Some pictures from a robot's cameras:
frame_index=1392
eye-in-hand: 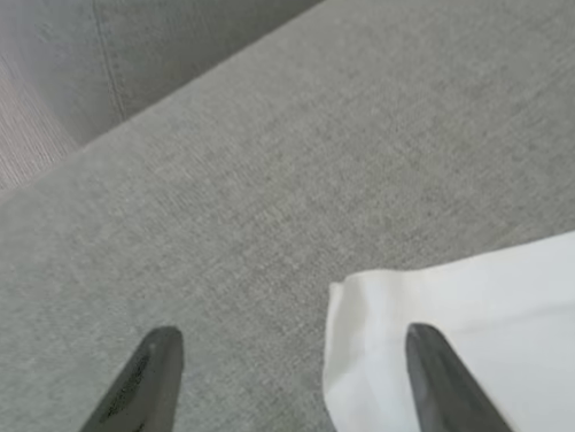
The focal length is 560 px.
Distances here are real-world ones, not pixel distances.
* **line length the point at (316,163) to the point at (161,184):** 45 millimeters.
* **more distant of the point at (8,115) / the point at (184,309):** The point at (8,115).
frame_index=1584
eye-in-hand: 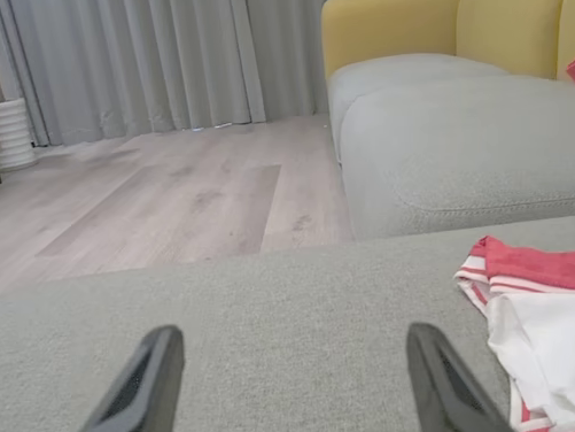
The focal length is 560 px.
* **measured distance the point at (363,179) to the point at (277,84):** 2849 millimeters.
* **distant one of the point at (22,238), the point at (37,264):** The point at (22,238).
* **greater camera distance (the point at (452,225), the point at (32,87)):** The point at (32,87).
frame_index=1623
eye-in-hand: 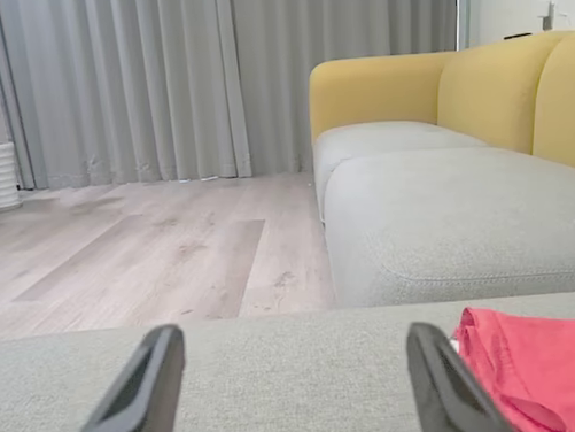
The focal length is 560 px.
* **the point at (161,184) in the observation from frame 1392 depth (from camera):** 167 millimeters.
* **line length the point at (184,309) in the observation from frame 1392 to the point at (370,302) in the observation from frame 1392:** 47 millimeters.
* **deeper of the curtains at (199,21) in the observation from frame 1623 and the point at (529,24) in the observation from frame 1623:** The curtains at (199,21) in the observation from frame 1623.
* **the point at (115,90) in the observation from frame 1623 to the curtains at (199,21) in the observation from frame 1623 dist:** 695 millimeters.
